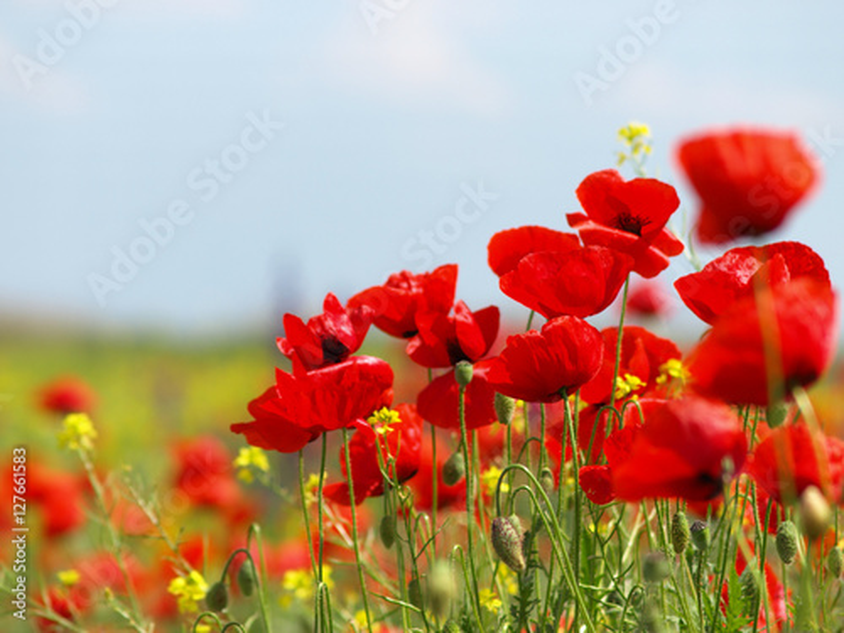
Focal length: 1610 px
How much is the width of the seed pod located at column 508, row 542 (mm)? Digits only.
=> 12
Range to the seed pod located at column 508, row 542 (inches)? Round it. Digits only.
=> 23
